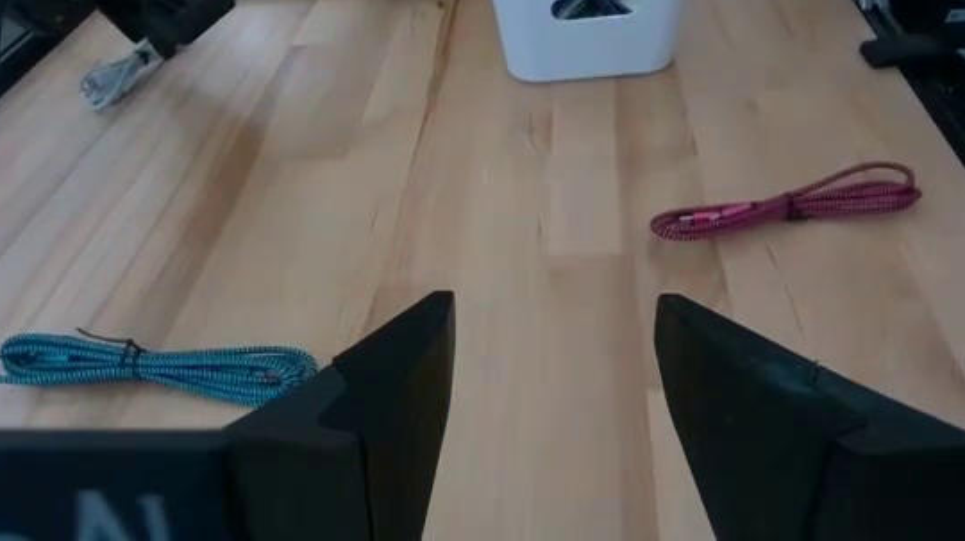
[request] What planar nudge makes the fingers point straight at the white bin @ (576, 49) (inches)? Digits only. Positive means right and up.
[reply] (1.4, 1.3)
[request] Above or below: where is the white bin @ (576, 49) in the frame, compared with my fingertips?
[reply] above
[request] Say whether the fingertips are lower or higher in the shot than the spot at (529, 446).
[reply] higher
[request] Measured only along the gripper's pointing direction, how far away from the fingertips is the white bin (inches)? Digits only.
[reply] 13.1
